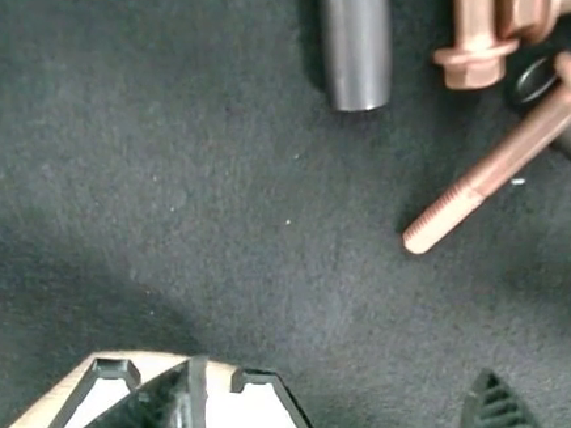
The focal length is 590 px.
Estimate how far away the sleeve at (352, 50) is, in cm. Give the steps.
Actual span ≈ 1.6 cm
Opposite edges: (325, 52), (391, 48)
Apparent span = sqrt((391 - 325)^2 + (52 - 48)^2) = 66 px
Depth = focal length * actual span / apparent span = 590 * 1.6 / 66 = 14.3 cm
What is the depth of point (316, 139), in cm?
17.3
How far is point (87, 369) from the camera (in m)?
0.216
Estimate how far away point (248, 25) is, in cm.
15.8
